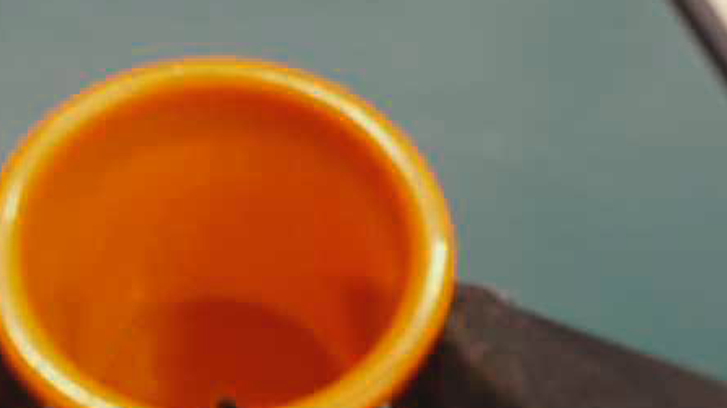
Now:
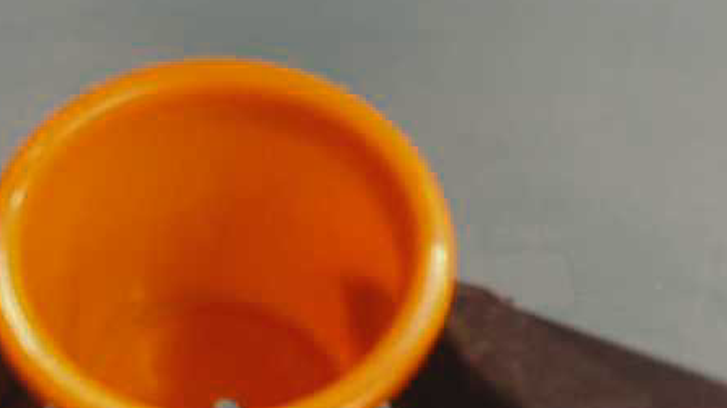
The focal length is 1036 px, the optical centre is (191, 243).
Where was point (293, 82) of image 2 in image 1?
moved
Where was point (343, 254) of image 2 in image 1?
moved
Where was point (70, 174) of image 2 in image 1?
moved
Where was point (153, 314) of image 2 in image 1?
moved
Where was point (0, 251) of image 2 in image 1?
moved
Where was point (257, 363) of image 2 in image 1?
moved
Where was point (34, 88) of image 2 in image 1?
out of view
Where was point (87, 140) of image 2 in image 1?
moved
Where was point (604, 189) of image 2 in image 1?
out of view
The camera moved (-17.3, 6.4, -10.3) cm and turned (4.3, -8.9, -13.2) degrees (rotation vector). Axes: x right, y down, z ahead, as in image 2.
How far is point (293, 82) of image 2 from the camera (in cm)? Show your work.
Match in image 1: it moved, so can't triangulate
Depth by eye ≈ 13.4 cm
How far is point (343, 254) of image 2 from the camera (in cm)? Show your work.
Match in image 1: it moved, so can't triangulate
Depth by eye ≈ 14.3 cm
